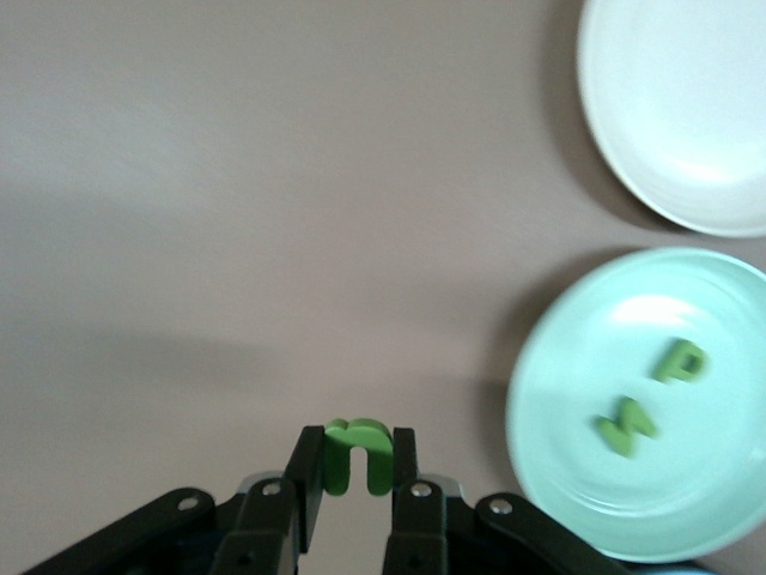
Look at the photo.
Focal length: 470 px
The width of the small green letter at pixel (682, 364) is 0.024 m.
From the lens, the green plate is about 0.309 m away.
